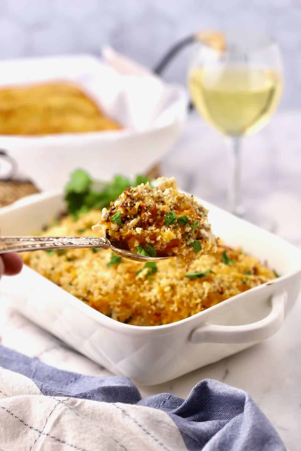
Input: Would you mind estimating how wide the spoonful of casserole located at (158, 222) is, in m?
Output: 0.053 m
Input: Would you mind estimating how wide the wine glass located at (236, 93) is, in m?
Output: 0.085 m
Input: what is distance of the cilantro sprig located at (94, 191) to the camera
Use m.
Output: 0.728 m
Input: Determine the length of the glass stem located at (234, 176). Use m.
Output: 0.079 m
Input: What's the end-to-end length of the spoonful of casserole located at (158, 222), in m?
Output: 0.075 m
Input: So how far away from us is the dish handle located at (245, 329) in this picture, in m?
Output: 0.523 m
